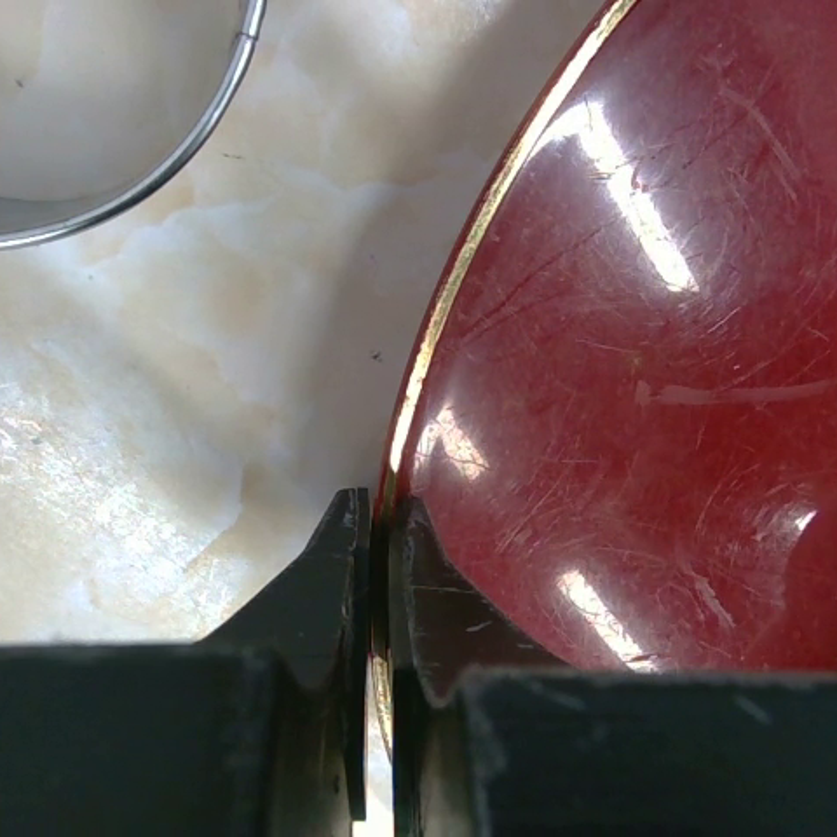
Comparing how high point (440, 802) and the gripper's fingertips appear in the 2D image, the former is lower.
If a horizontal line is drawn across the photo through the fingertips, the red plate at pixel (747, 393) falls above it.
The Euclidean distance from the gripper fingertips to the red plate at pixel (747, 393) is 8 cm.
